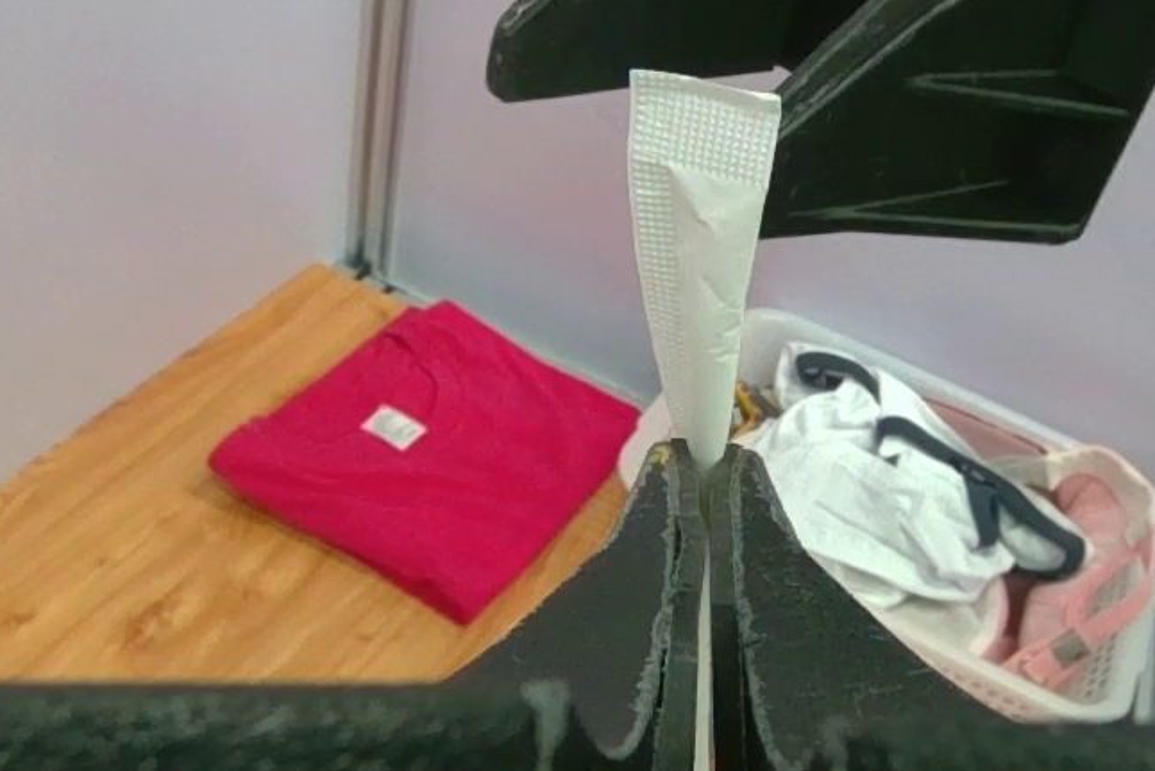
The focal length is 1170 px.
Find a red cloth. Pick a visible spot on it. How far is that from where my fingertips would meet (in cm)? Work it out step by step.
Where the fingertips would meet: at (707, 483), depth ≈ 14.9 cm
Red cloth: at (438, 451), depth ≈ 83.6 cm
Ahead = object depth - fingertip depth = 83.6 - 14.9 = 68.7 cm
Right of the fingertips ≈ -19.7 cm
Down from the fingertips ≈ 6.5 cm
Straight-line distance = sqrt(ahead^2 + right^2 + down^2) = sqrt(68.7^2 + (-19.7)^2 + 6.5^2) = 71.8 cm
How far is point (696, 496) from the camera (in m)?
0.125
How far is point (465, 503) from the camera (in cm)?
80.4
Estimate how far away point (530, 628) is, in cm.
9.0
